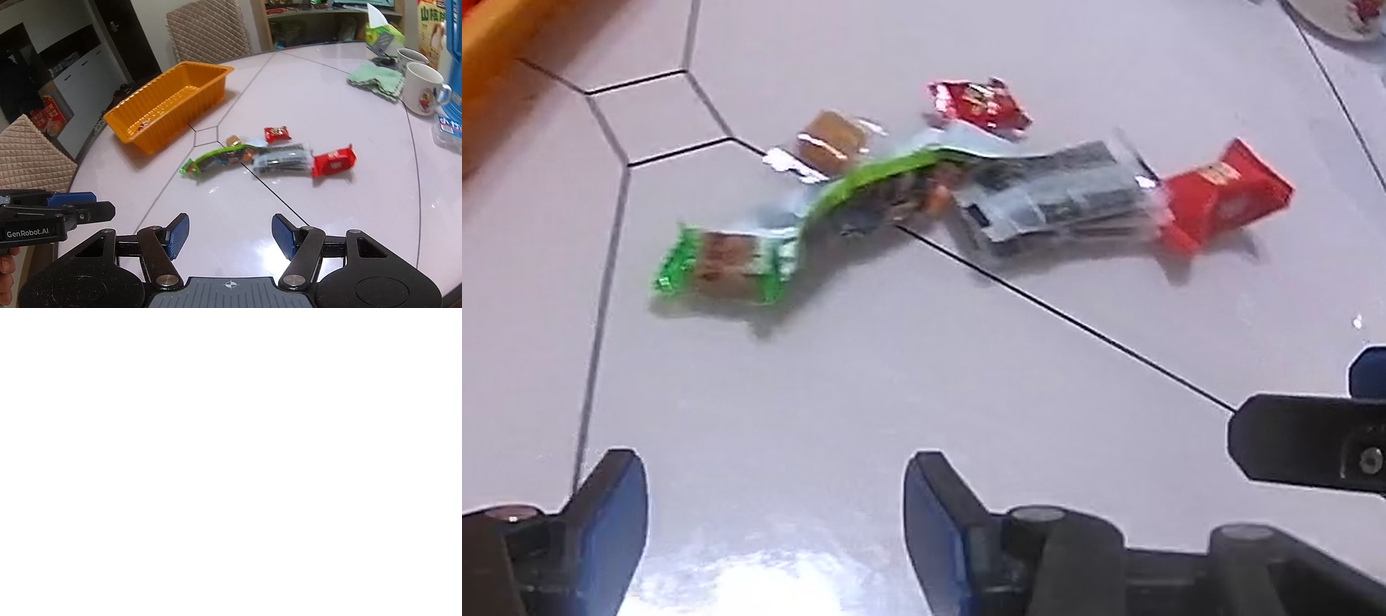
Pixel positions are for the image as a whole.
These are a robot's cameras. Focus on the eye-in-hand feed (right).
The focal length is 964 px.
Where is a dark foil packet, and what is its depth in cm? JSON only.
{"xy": [1061, 203], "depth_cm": 35.2}
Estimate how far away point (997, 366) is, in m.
0.33
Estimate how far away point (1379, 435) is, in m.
0.16
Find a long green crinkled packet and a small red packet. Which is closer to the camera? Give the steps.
Long green crinkled packet: pixel (804, 226), depth ≈ 31.1 cm
Small red packet: pixel (978, 105), depth ≈ 39.7 cm
Depths: 31.1 < 39.7
Answer: long green crinkled packet
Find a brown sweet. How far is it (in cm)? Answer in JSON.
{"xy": [830, 139], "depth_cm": 37.2}
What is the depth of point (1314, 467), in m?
0.17
